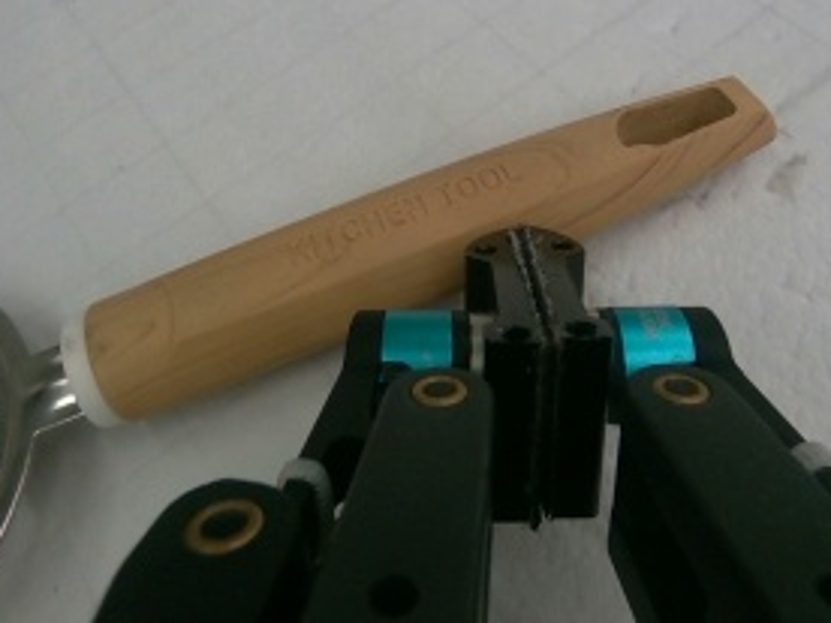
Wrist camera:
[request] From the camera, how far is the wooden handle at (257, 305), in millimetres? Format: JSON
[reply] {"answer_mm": 104}
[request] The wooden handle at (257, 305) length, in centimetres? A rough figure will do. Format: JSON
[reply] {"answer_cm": 12}
